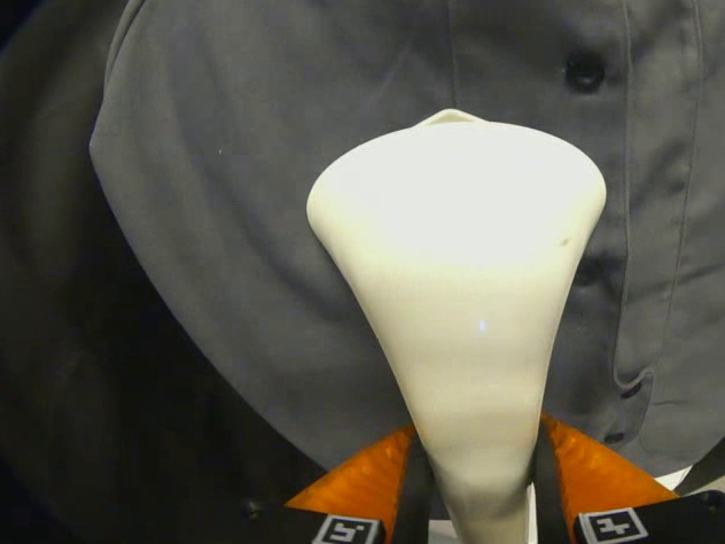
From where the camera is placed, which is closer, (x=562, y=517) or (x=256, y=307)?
(x=562, y=517)

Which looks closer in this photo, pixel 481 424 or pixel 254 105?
pixel 481 424

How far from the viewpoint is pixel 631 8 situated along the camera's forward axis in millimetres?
81

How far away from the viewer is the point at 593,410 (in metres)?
0.191

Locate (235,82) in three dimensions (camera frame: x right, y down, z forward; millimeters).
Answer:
(-59, -85, 129)

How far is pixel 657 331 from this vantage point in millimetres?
157

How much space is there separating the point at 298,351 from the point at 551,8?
21.2cm

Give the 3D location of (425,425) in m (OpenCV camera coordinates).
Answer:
(0.018, 0.060, 0.118)

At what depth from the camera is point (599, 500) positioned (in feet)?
0.216

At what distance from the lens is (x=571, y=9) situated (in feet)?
0.292

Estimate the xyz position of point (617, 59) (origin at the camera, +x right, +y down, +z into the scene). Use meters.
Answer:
(0.088, -0.096, 0.096)

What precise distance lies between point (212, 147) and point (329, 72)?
0.062 meters

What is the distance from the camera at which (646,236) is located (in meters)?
0.134

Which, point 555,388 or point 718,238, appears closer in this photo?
point 718,238

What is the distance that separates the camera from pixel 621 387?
7.05 inches

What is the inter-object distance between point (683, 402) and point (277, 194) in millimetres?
294

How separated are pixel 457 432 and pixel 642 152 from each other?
0.476 feet

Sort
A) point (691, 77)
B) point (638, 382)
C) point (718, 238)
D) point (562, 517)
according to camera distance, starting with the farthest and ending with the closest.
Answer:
point (638, 382)
point (718, 238)
point (691, 77)
point (562, 517)

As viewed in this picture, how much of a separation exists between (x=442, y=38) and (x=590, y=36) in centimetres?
5.6

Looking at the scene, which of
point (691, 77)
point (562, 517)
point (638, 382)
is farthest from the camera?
point (638, 382)

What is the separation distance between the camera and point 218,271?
0.601 ft

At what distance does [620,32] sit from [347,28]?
0.103 m

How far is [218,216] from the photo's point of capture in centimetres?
16.7
